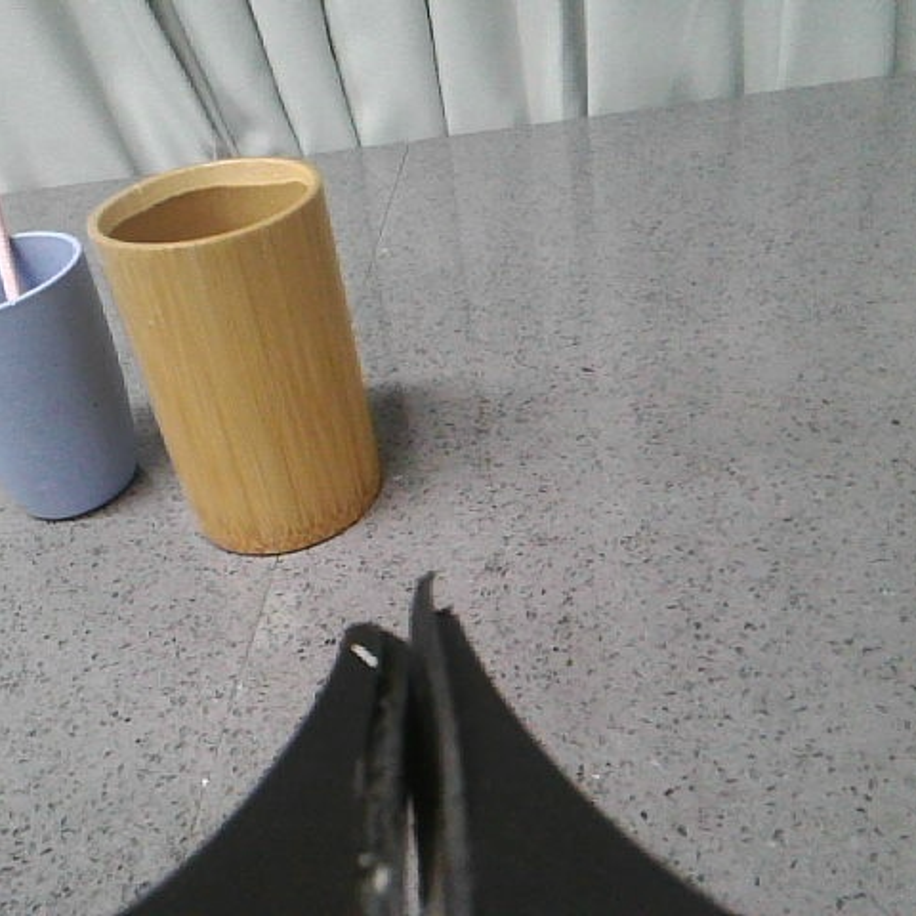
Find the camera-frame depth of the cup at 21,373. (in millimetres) 354 millimetres.
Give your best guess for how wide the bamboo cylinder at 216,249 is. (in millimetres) 76 millimetres.
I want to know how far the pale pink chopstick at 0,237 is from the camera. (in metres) 0.392 metres.
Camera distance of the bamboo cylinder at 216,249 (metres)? 0.295 metres.
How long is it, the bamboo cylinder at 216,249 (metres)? 0.150 metres.
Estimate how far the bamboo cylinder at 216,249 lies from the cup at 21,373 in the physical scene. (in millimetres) 108 millimetres.
